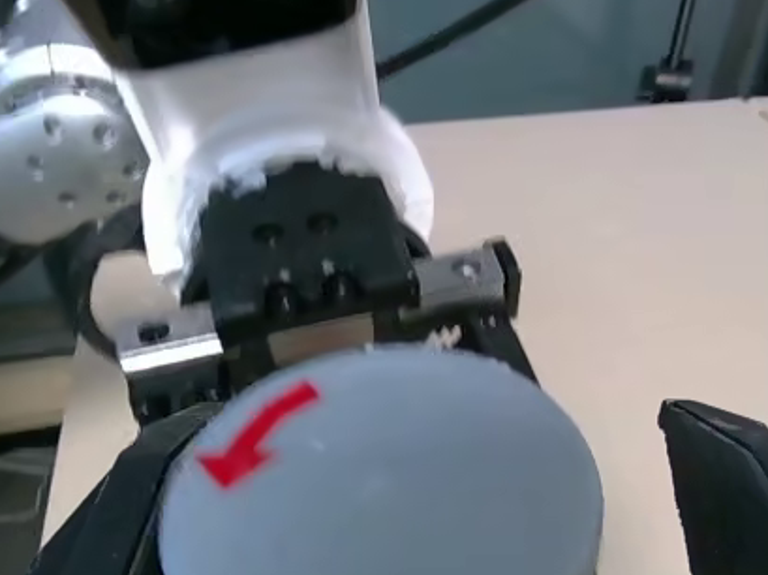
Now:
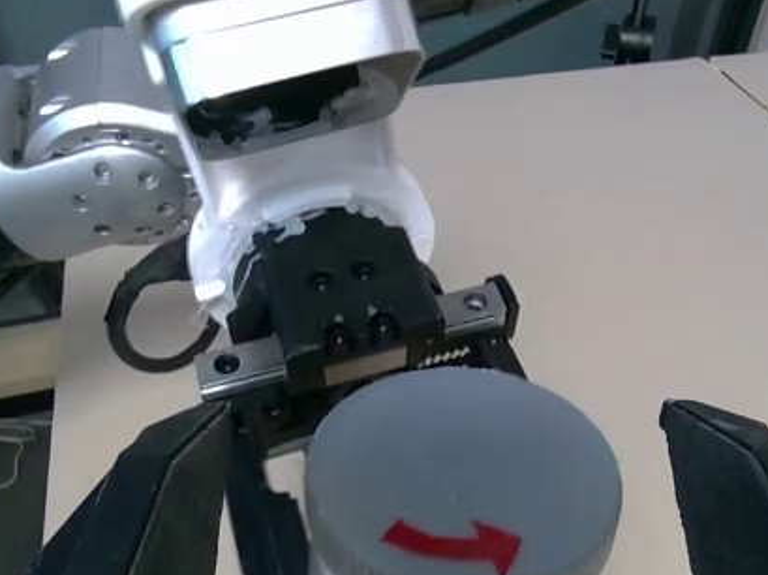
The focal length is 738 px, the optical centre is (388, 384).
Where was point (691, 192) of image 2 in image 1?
[728, 228]
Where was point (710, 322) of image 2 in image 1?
[747, 359]
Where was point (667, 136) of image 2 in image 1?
[703, 172]
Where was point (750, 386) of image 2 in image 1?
out of view
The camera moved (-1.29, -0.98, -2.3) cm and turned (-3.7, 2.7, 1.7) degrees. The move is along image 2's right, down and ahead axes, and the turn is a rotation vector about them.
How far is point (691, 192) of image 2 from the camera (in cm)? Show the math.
Match in image 1: (728, 228)
Lens distortion: small
Without the rotation = (728, 228) rotated by (3.7, -2.7, -1.7) degrees = (686, 172)
Disparity in y = 172 - 192 = -20 px
Pixels from centre = 172 - 384 = -212 px
Depth = (focal length * move down - pixels from centre * move ahead) / disparity = (738 * (-0.98) - (-212) * (-2.3)) / (-20) = (-723.24 - 487.6) / (-20) = -1210.84 / (-20) = 60.5 cm
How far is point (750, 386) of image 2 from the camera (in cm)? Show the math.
Match in image 1: out of view, so can't triangulate
Depth by eye: about 43.6 cm
